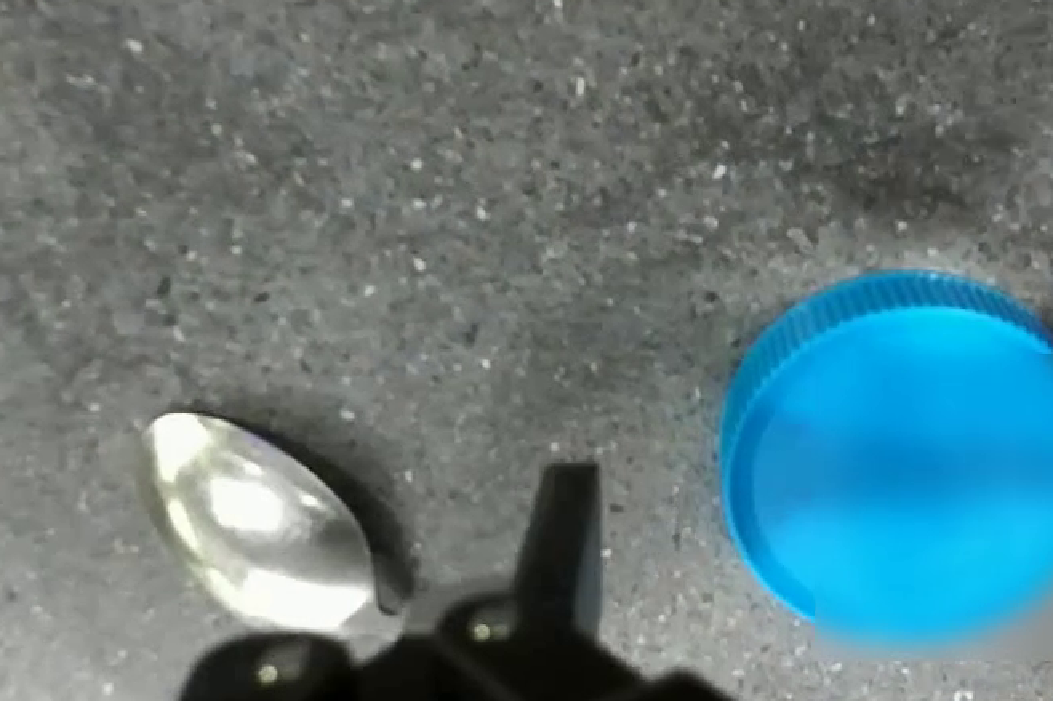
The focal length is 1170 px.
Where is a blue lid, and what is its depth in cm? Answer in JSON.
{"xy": [914, 426], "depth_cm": 21.5}
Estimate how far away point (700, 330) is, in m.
0.226
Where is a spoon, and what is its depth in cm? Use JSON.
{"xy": [253, 519], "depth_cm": 23.5}
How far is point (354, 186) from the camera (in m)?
0.214
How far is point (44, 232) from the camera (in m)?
0.217
